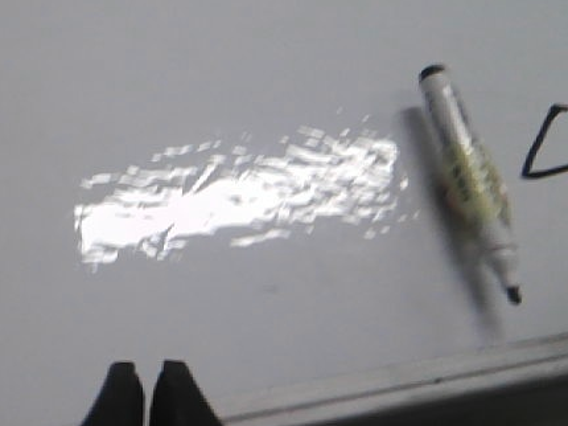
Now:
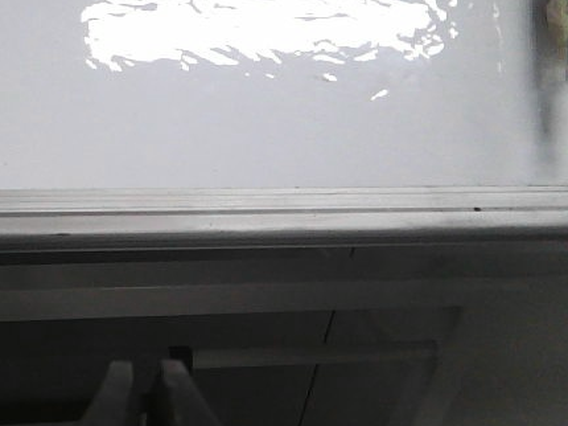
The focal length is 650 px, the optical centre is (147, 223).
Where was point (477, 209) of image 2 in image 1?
[438, 381]
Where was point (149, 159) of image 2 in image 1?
hidden
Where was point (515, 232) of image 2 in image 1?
[477, 397]
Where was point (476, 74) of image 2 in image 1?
[405, 258]
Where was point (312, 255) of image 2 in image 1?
out of view
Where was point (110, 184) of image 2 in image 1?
hidden
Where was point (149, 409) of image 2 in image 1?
on the gripper
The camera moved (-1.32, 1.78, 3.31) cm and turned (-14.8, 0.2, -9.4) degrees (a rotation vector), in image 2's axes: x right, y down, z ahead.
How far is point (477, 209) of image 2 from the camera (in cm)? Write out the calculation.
Match in image 1: (438, 381)
Lens distortion: small
With the camera's turn undone = (438, 381) rotated by (14.8, -0.2, 9.4) degrees = (410, 254)
Disparity in x = 410 - 477 = -67 px
Pixels from centre = 410 - 147 = 263 px
Depth = (focal length * move right - pixels from centre * move ahead) / disparity = (650 * (-1.32) - 263 * 3.31) / (-67) = (-858 - 870.53) / (-67) = -1728.53 / (-67) = 25.8 cm
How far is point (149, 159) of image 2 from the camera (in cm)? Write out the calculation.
Match in image 1: hidden, so can't triangulate
Estimated depth ≈ 24.9 cm
